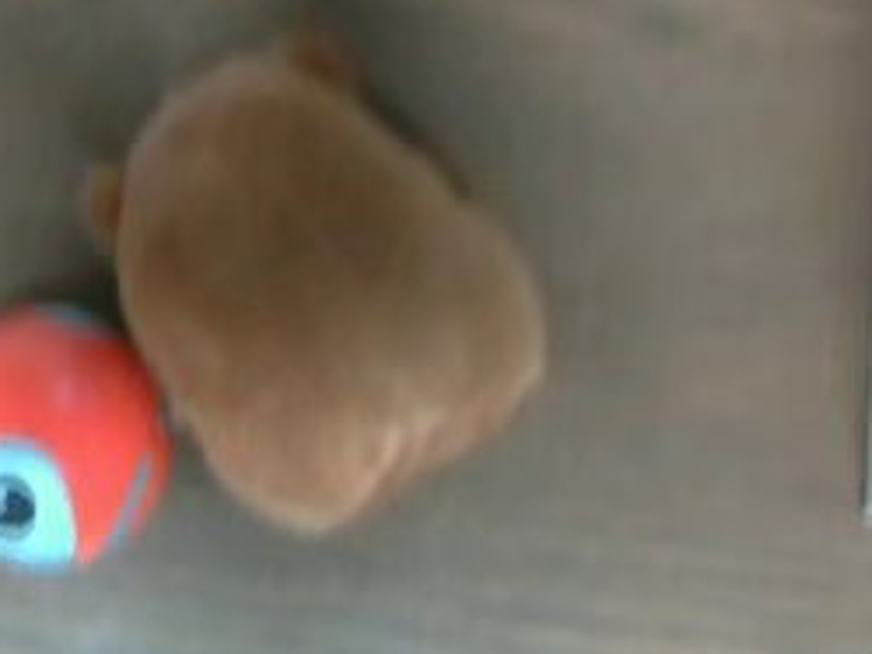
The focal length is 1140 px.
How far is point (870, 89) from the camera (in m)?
0.328
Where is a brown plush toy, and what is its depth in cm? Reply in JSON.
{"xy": [323, 285], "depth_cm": 22.1}
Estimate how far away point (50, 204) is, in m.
0.308
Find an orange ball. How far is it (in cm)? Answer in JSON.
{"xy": [43, 449], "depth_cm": 24.0}
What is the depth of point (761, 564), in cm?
30.2
